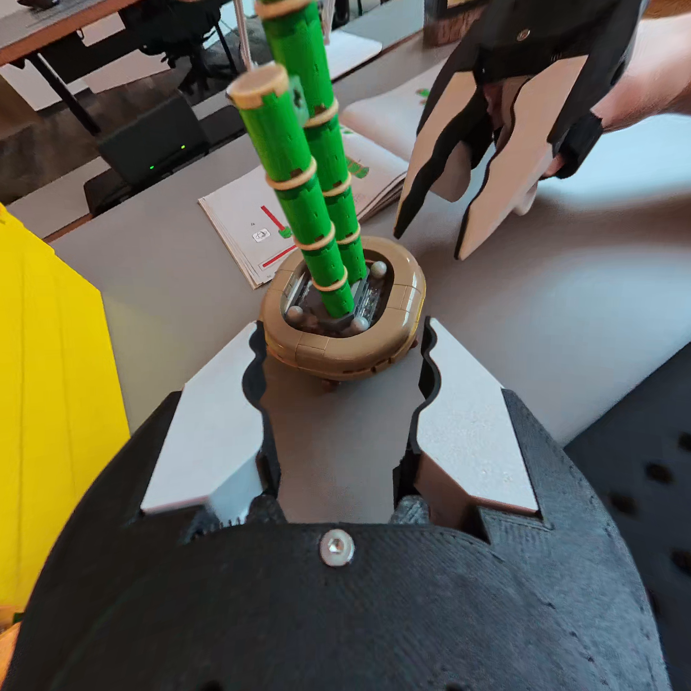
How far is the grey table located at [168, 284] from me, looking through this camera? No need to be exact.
approx. 28 centimetres
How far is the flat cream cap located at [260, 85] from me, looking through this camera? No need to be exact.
approx. 7 centimetres
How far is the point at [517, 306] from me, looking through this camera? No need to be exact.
approx. 20 centimetres
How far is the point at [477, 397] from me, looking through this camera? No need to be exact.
approx. 9 centimetres
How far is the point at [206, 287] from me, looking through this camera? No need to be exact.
approx. 27 centimetres
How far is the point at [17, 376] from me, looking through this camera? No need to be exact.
approx. 15 centimetres
